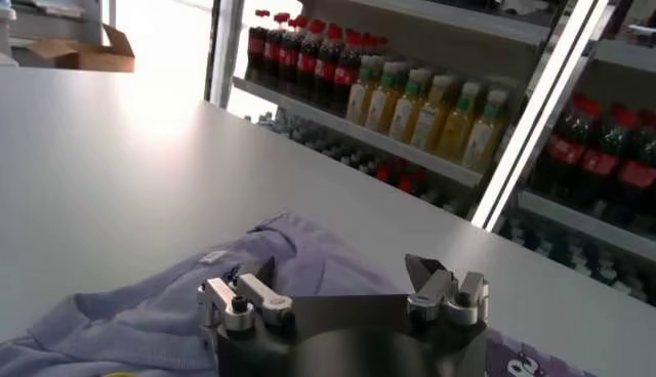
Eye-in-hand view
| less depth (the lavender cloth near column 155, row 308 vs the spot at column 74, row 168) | The lavender cloth near column 155, row 308. |
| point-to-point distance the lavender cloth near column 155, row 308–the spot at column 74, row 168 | 7.5 inches. |
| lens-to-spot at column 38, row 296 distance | 7.2 inches. |
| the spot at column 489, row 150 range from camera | 34.3 inches. |
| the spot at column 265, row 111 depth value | 60.6 inches. |
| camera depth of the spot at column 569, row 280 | 13.4 inches. |
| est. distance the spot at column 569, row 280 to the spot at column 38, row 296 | 16.9 inches. |
